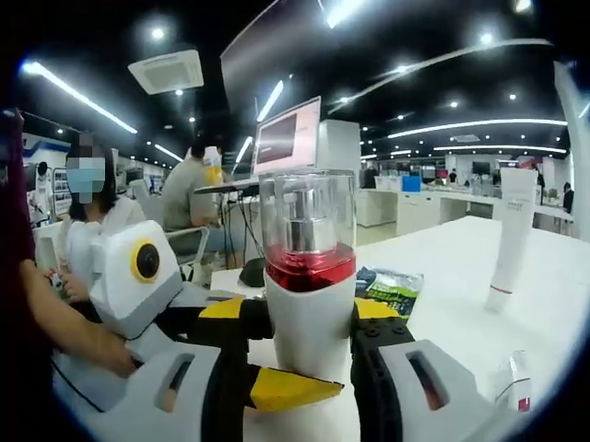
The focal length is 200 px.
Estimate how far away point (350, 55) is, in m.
2.01
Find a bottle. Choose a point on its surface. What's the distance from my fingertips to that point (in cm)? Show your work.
Where the fingertips would meet: pixel (315, 296), depth: about 12.8 cm
Bottle: pixel (308, 204), depth: about 7.5 cm
Forward = object depth - fingertip depth = 7.5 - 12.8 = -5.3 cm
Right of the fingertips: about -0.8 cm
Down from the fingertips: about -6.0 cm
Distance = sqrt(forward^2 + right^2 + down^2) = sqrt((-5.3)^2 + (-0.8)^2 + (-6.0)^2) = 8.0 cm
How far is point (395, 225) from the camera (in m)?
3.52
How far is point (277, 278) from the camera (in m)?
0.08
